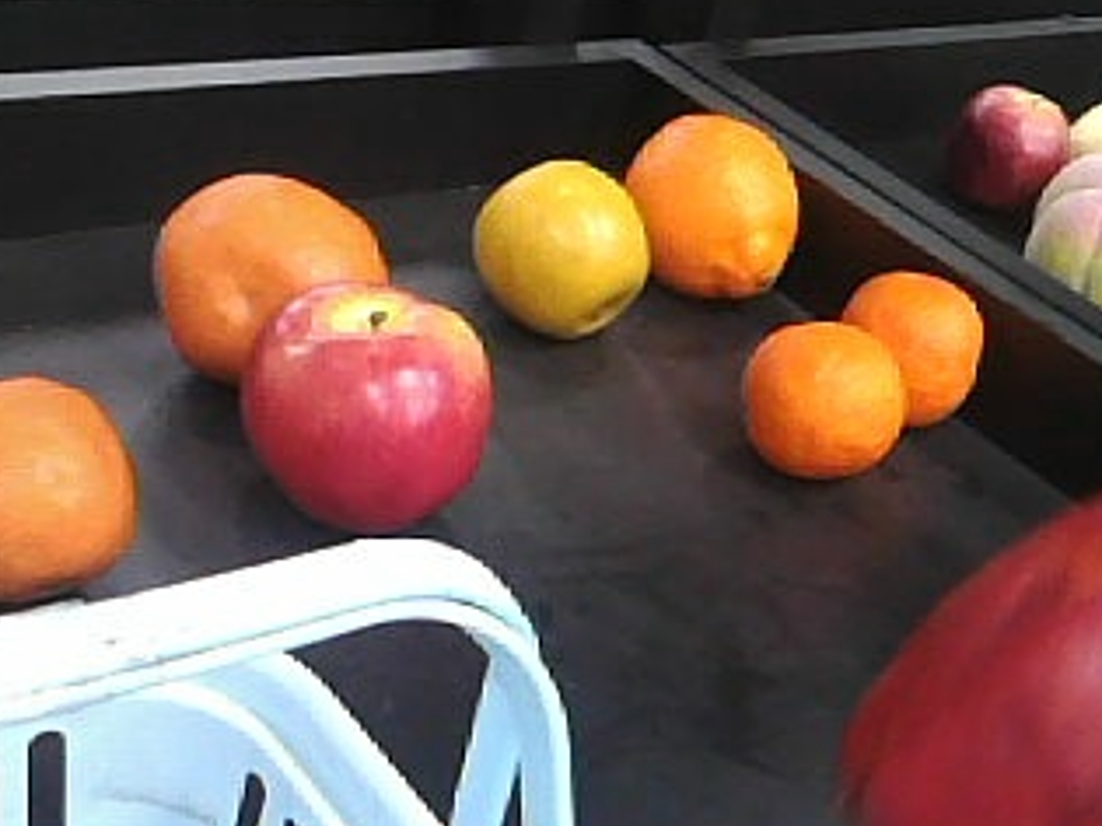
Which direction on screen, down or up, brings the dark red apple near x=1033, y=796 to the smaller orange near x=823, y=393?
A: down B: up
B
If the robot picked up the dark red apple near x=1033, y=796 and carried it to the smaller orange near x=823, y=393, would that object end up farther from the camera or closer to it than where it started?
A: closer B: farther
B
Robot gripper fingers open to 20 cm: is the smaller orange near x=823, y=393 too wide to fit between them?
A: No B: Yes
A
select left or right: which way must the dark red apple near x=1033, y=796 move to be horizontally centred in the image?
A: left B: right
A
